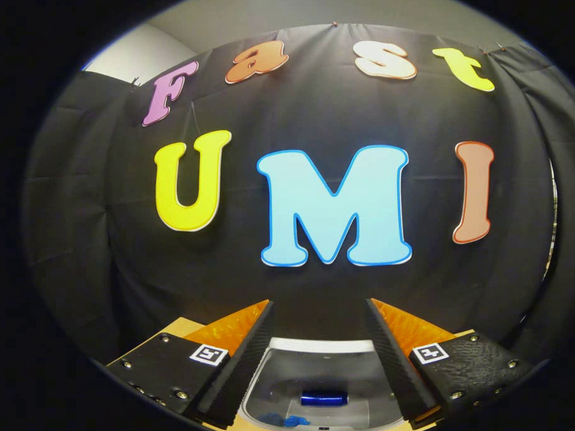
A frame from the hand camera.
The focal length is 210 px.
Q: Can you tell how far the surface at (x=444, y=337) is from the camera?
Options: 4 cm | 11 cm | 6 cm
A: 6 cm
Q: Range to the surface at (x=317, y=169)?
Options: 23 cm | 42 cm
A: 42 cm
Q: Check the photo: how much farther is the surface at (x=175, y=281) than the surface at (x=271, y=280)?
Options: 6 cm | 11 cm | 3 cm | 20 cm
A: 11 cm
